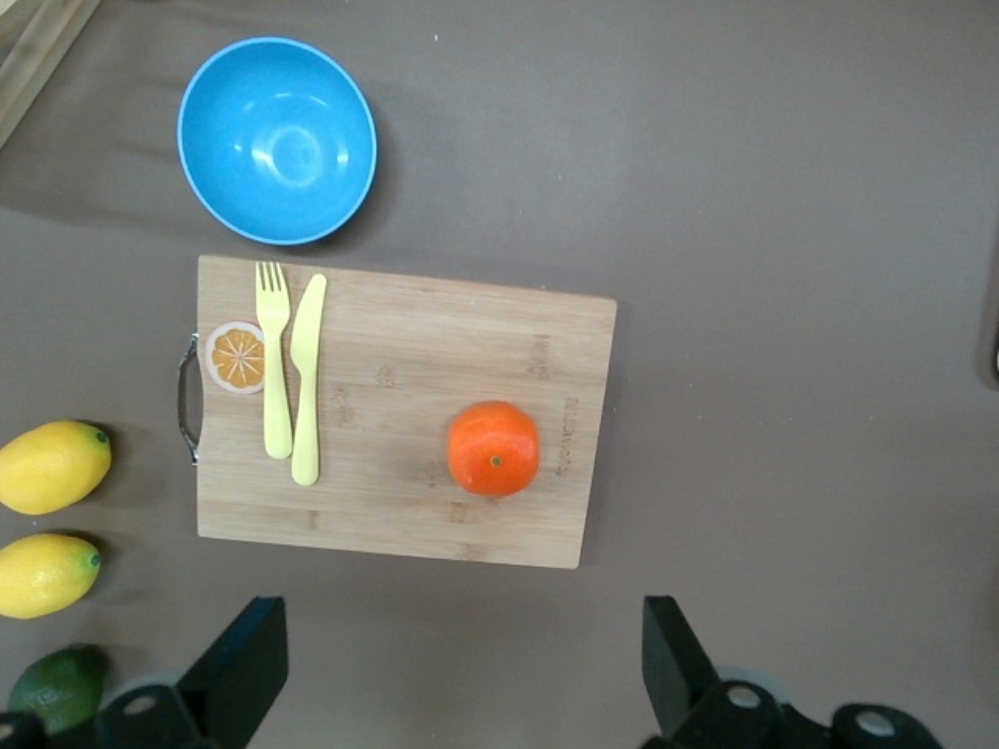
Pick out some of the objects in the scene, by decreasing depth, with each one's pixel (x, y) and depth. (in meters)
1. green avocado: [64, 687]; 0.498 m
2. wooden cutting board: [400, 356]; 0.487 m
3. yellow knife: [305, 340]; 0.478 m
4. orange fruit: [234, 350]; 0.476 m
5. yellow lemon: [39, 575]; 0.471 m
6. yellow fork: [272, 297]; 0.469 m
7. yellow lemon: [50, 467]; 0.455 m
8. blue bowl: [277, 141]; 0.448 m
9. orange fruit: [494, 450]; 0.446 m

